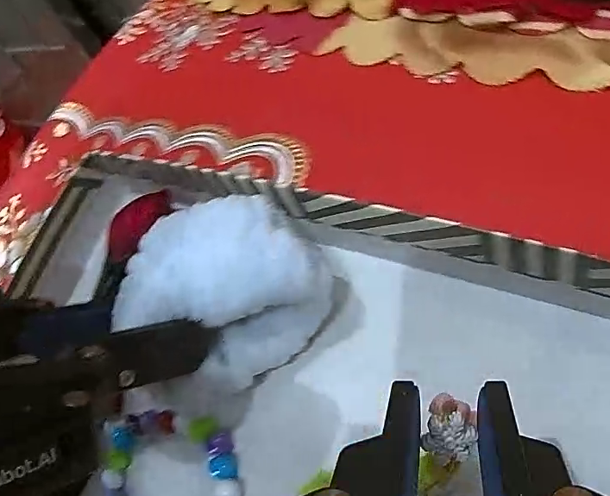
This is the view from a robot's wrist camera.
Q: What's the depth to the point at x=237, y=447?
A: 19 cm
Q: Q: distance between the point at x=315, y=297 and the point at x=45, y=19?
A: 120 cm
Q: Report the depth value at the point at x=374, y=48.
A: 27 cm
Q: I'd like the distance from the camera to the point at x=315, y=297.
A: 18 cm
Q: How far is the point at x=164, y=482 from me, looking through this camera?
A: 19 cm
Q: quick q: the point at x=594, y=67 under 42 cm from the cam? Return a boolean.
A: true
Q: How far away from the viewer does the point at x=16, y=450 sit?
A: 10 cm
